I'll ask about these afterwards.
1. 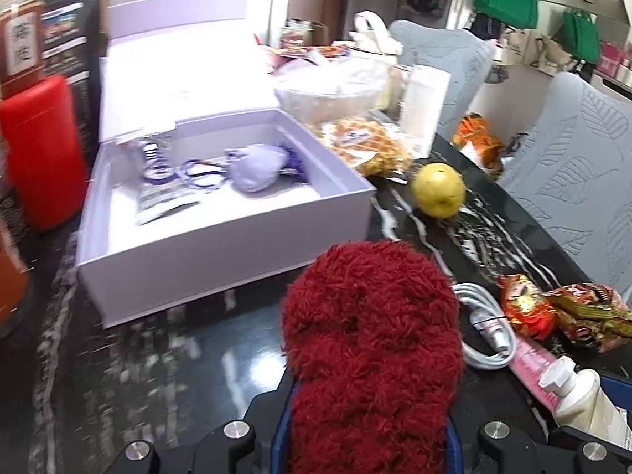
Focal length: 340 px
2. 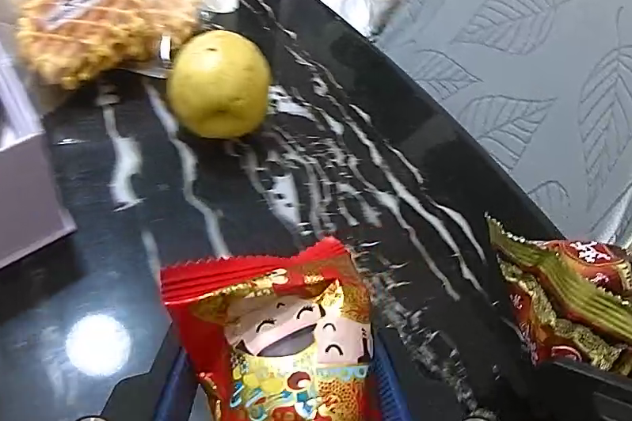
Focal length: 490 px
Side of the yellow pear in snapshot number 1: right.
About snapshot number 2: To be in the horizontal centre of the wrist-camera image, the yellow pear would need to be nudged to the right.
